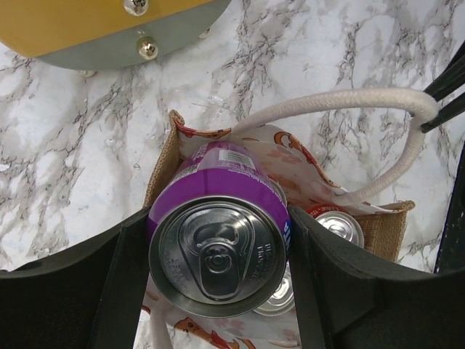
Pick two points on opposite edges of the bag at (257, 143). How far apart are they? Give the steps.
Actual size ≈ 16.7 cm
Edges: (170, 124), (401, 175)
Size in pixels = √((401 − 170)² + (175 − 124)²) = 237 px
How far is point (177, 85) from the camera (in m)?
0.366
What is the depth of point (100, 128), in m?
0.348
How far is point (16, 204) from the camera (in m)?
0.327
